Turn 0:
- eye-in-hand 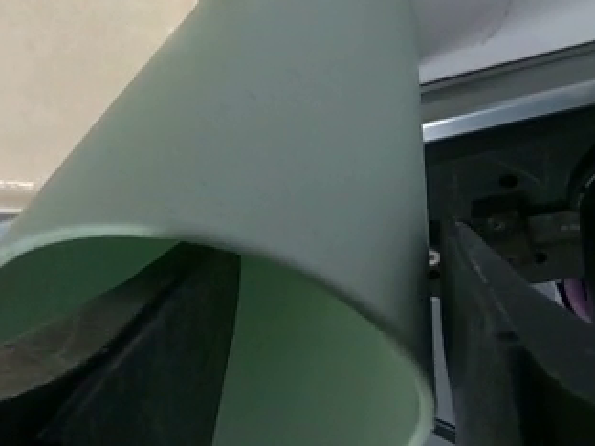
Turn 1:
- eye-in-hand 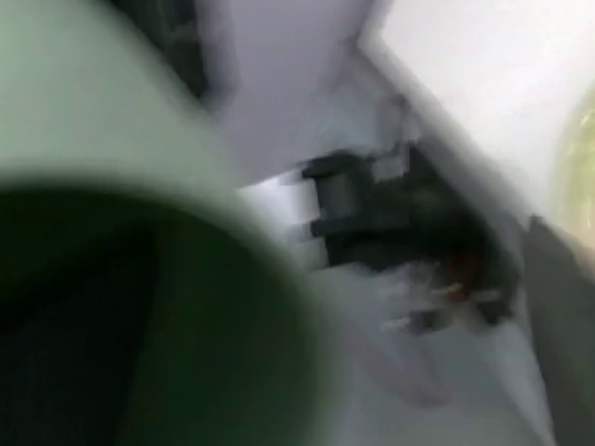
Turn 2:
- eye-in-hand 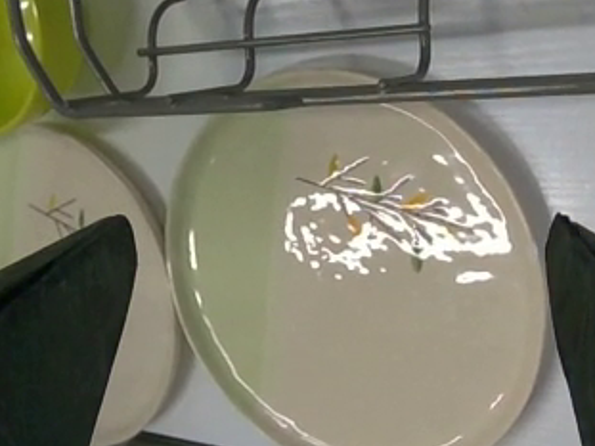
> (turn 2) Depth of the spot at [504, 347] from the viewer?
337 millimetres
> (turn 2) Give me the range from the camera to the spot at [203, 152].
402 millimetres
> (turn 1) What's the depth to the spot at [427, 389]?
675 millimetres
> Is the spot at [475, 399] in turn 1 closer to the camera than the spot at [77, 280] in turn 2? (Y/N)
N
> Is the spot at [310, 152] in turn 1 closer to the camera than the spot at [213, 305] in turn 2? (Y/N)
N
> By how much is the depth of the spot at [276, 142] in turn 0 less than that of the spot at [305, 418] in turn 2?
284 millimetres
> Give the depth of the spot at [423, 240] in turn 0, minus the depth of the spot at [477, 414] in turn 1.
-474 millimetres
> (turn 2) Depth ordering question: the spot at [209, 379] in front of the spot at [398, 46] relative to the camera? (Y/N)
N
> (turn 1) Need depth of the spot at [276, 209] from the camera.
566 millimetres
